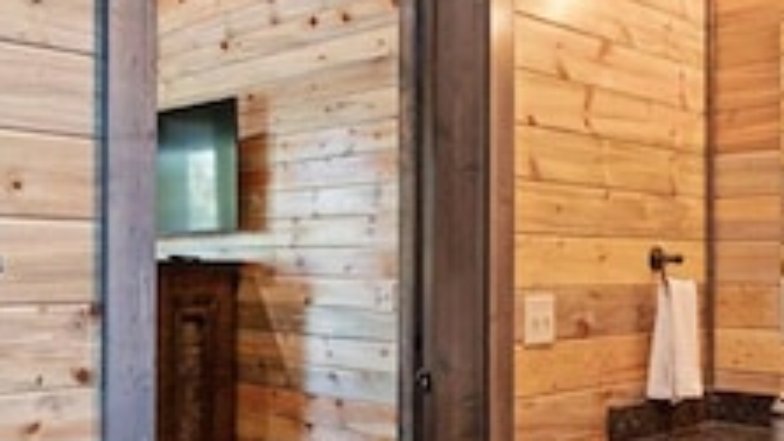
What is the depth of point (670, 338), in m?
2.678
